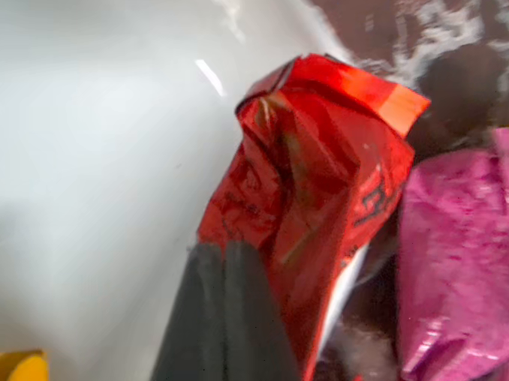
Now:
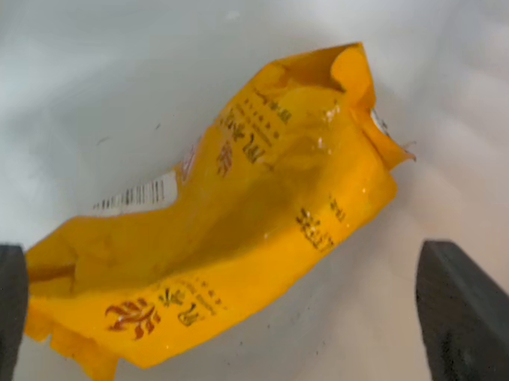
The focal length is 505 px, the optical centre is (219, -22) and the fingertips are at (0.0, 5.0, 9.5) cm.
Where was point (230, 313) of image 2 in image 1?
out of view
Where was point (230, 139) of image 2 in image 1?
out of view
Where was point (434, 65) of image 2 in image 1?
[115, 342]
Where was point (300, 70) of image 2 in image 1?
out of view
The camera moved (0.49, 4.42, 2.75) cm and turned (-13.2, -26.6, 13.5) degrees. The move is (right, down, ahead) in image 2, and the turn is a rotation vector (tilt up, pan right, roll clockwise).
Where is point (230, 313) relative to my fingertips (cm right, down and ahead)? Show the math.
Same point in image 1: out of view, so can't triangulate
Estimated depth ≈ 13.4 cm
Right of the camera ≈ 0.3 cm
Down from the camera ≈ 8.3 cm
From the fingertips = (right, down, depth) - fingertips = (0.3, 8.3, 13.4) - (0.0, 5.0, 9.5) = (0.3, 3.3, 3.9) cm
Would closing now pinch that exact spot? no
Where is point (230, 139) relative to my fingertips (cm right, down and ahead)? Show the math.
Same point in image 1: out of view, so can't triangulate
Estimated depth ≈ 12.5 cm
Right of the camera ≈ 0.3 cm
Down from the camera ≈ 3.7 cm
From the fingertips = (right, down, depth) - fingertips = (0.3, 3.7, 12.5) - (0.0, 5.0, 9.5) = (0.3, -1.3, 3.0) cm
Would closing now pinch that exact spot? no
